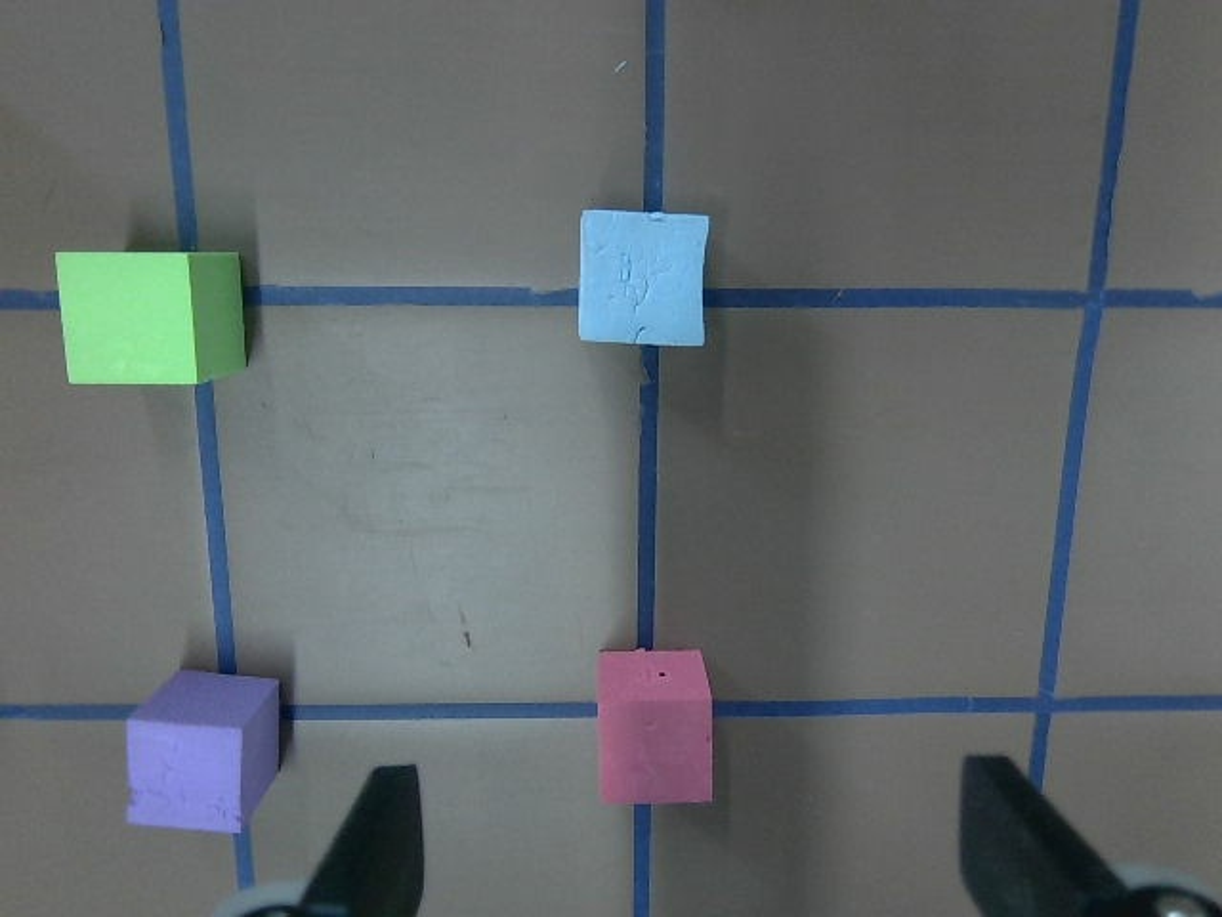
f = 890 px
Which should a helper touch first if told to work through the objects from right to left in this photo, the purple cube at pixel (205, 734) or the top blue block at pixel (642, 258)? The top blue block.
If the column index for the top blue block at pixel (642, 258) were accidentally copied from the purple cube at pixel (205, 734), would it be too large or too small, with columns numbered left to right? Too small.
